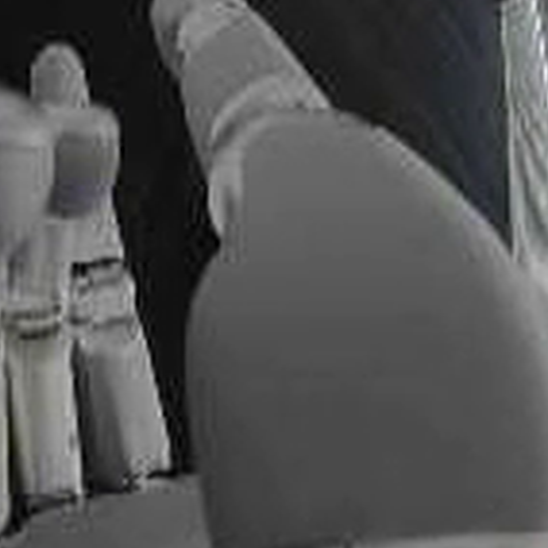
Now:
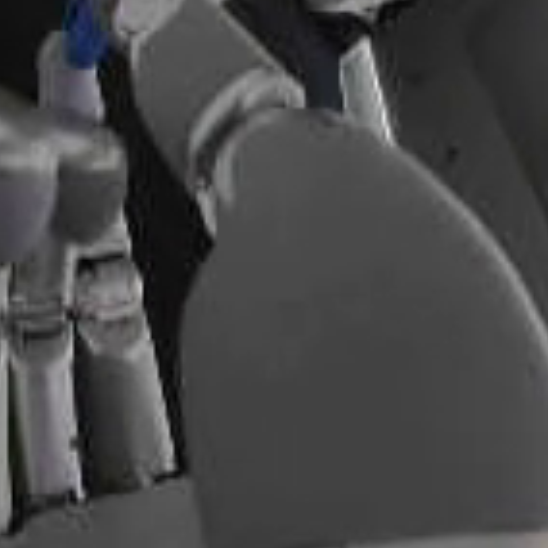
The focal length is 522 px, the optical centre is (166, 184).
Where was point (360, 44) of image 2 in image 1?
out of view
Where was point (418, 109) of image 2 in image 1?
out of view
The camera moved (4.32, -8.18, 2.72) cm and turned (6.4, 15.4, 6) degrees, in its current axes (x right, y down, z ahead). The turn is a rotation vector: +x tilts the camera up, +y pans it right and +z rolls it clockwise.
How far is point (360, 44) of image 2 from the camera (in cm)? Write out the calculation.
In image 1: out of view, so can't triangulate
Estimated depth: about 254.1 cm
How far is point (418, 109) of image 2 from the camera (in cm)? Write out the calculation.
In image 1: out of view, so can't triangulate
Estimated depth: about 206.0 cm
